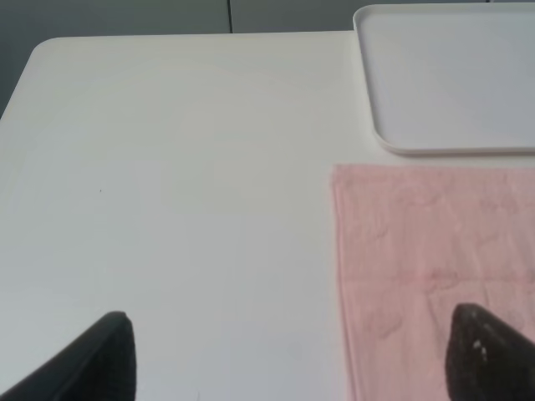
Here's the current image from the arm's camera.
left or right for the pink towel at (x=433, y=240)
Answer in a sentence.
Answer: For alignment with the pink towel, the direction of travel is right.
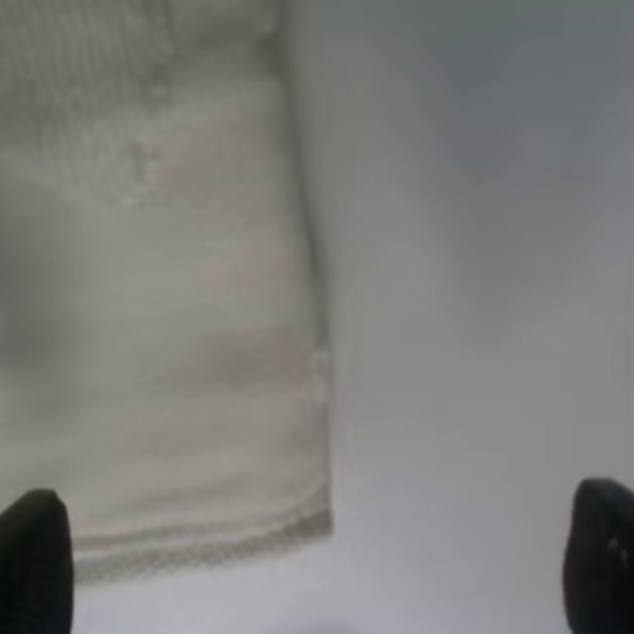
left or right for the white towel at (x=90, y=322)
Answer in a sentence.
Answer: For alignment with the white towel, the direction of travel is left.
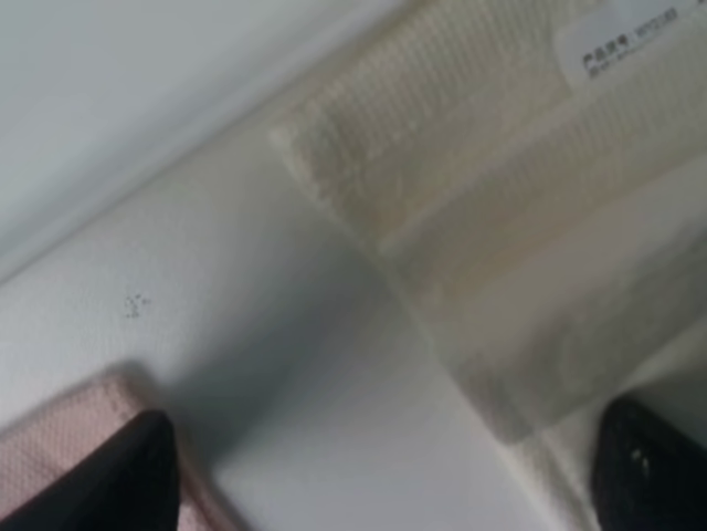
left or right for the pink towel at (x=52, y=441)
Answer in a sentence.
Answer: For alignment with the pink towel, the direction of travel is left.
